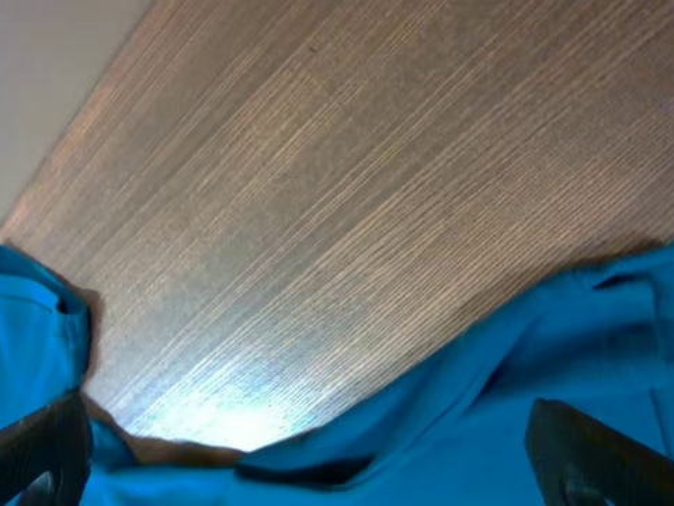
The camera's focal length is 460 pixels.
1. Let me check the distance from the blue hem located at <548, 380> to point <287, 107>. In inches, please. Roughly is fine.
9 in
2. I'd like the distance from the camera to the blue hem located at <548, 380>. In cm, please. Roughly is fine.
22 cm
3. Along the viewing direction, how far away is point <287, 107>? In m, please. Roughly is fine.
0.29 m
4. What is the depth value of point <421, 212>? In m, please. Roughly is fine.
0.25 m
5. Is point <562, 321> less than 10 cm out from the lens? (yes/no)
no
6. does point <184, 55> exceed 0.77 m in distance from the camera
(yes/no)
no
